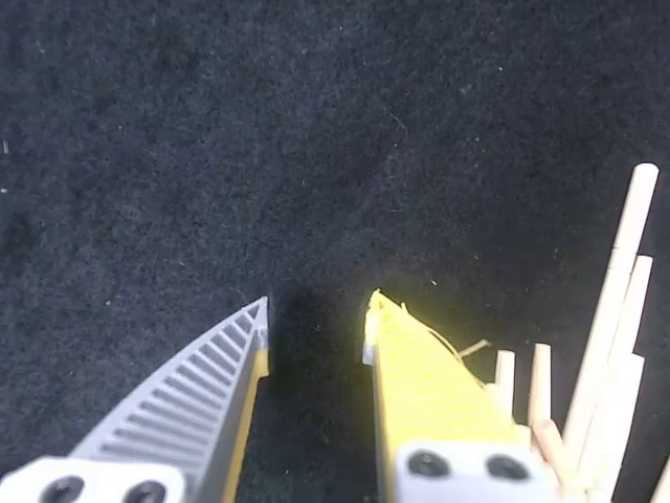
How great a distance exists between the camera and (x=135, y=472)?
0.070 m

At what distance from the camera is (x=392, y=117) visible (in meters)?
0.137

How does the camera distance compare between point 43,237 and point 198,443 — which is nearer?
point 198,443

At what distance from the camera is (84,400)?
13.6 centimetres

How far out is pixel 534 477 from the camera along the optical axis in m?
0.073

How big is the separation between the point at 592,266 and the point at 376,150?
73 millimetres

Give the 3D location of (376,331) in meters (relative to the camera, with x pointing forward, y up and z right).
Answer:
(0.119, -0.020, 0.011)

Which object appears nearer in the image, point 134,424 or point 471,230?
point 134,424

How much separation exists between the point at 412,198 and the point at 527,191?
0.111ft

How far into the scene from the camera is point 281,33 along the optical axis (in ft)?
0.442

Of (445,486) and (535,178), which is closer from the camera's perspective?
(445,486)

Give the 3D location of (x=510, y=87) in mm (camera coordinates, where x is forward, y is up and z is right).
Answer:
(138, 48, 51)

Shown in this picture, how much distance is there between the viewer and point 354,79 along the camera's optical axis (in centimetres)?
13.6

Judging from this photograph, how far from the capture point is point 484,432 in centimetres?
8.5

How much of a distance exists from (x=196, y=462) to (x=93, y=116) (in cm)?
10.2

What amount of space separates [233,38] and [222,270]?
0.066m

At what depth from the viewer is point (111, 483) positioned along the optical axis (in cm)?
6.8

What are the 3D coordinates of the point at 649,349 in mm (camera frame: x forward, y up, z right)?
(141, -29, 94)

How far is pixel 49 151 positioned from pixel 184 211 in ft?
0.133

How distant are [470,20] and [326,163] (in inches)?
2.30

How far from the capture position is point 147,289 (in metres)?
0.136
